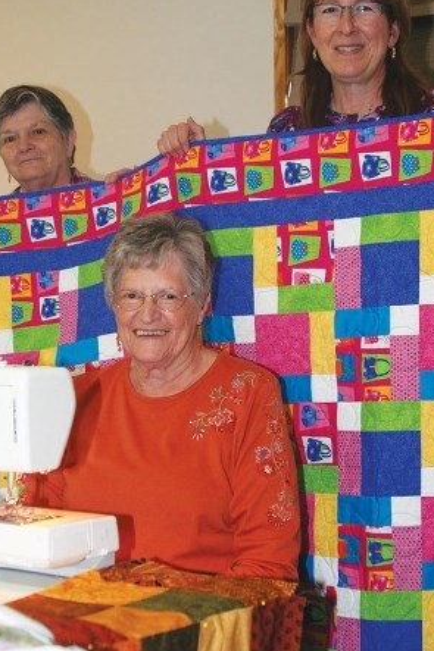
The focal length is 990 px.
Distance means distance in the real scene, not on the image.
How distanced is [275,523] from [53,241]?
98cm

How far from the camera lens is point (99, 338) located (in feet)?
7.54

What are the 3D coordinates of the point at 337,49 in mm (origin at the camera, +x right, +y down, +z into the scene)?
(271, -620, 2215)

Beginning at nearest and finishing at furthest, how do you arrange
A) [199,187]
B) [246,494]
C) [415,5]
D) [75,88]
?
[246,494]
[199,187]
[415,5]
[75,88]

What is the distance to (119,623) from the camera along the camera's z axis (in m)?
1.22

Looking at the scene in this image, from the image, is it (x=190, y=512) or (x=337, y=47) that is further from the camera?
(x=337, y=47)

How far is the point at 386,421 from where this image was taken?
6.44 ft

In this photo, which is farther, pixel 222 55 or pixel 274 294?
pixel 222 55

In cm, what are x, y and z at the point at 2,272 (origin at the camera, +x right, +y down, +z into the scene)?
(-53, -13, 245)

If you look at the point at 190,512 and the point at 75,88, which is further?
the point at 75,88

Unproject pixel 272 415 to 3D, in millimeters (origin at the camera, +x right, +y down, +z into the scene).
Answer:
(104, 167, 1856)

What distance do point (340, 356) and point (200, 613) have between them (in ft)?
2.71

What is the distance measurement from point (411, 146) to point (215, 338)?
0.58 meters

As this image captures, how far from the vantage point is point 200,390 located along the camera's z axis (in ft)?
6.32

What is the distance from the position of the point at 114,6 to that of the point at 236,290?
2.26 m

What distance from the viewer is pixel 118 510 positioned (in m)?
1.90

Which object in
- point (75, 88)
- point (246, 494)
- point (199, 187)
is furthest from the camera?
point (75, 88)

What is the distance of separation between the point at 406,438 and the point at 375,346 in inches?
7.5

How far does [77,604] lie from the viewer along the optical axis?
1.29m

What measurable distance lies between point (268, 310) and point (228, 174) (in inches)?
12.1

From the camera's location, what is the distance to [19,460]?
1.45 metres

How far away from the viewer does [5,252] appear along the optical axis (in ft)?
8.02

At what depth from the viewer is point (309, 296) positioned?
2054 millimetres
